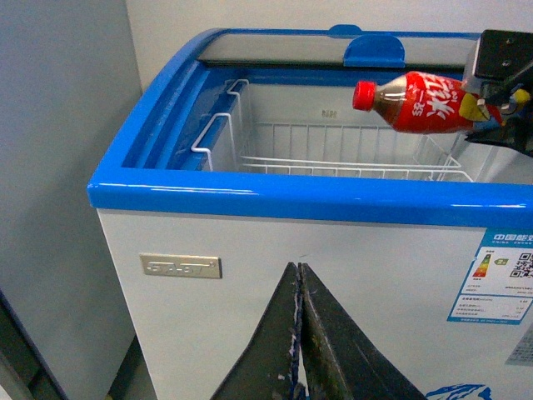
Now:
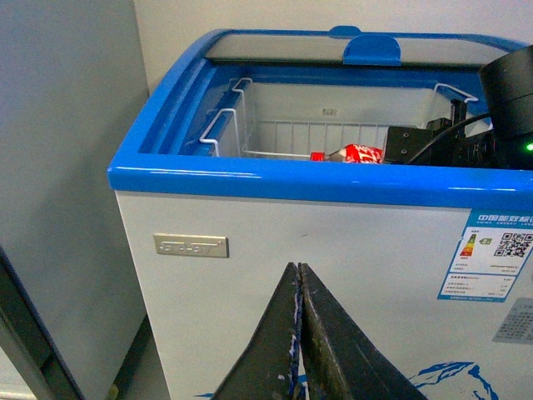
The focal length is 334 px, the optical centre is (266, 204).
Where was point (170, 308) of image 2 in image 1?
[160, 330]
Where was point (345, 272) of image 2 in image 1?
[348, 294]
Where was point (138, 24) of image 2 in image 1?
[131, 23]
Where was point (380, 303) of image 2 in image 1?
[385, 325]
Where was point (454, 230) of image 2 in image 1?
[467, 250]
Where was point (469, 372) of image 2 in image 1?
[479, 395]
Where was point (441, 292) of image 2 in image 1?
[452, 314]
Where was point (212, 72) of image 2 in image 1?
[206, 75]
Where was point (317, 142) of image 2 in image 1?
[317, 145]
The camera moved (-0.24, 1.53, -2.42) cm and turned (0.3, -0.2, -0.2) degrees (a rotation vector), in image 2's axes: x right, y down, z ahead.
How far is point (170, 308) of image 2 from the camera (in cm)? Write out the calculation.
Match in image 1: (160, 330)
Lens distortion: small
Without the rotation = (160, 330) rotated by (-0.3, 0.2, 0.2) degrees = (161, 331)
Disparity in y = 331 - 308 = 23 px
Pixels from centre = 331 - 204 = 127 px
Depth = (focal length * move down - pixels from centre * move ahead) / disparity = (334 * 1.53 - 127 * (-2.42)) / 23 = (511.02 - (-307.34)) / 23 = 818.36 / 23 = 35.6 cm
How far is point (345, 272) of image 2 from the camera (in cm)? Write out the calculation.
Match in image 1: (348, 294)
Lens distortion: small
Without the rotation = (348, 294) rotated by (-0.3, 0.2, 0.2) degrees = (349, 296)
Disparity in y = 296 - 272 = 24 px
Pixels from centre = 296 - 204 = 92 px
Depth = (focal length * move down - pixels from centre * move ahead) / disparity = (334 * 1.53 - 92 * (-2.42)) / 24 = (511.02 - (-222.64)) / 24 = 733.66 / 24 = 30.6 cm
